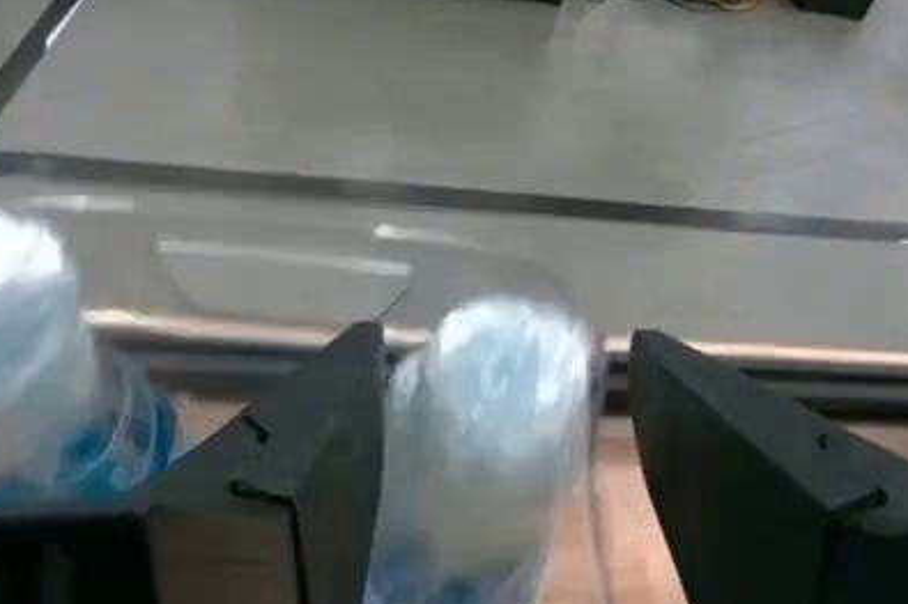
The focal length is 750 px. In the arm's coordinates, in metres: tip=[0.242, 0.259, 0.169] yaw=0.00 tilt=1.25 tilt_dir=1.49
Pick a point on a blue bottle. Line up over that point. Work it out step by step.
Blue bottle: at (486, 412)
Spot straight below the gripper: (518, 360)
Offset right in the picture ≈ -0.005 m
Offset up in the picture ≈ -0.008 m
Picture right, in the arm's axes = (cos(yaw), sin(yaw)) = (cos(0.00), sin(0.00)) = (1.000, 0.000)
Picture up, in the arm's axes = (-sin(yaw), cos(yaw)) = (0.000, 1.000)
Move = offset right × picture right + offset up × picture up = -0.005 × (1.000, 0.000) + (-0.008) × (0.000, 1.000) = (-0.005, -0.008) m
Goal = tip + move = (0.242, 0.259) + (-0.005, -0.008) = (0.237, 0.251) m
Length of the move = √((-0.005)² + (-0.008)²) = 0.009 m
Lined up before the move (within 0.02 m)? 0.009 < 0.02, so yes
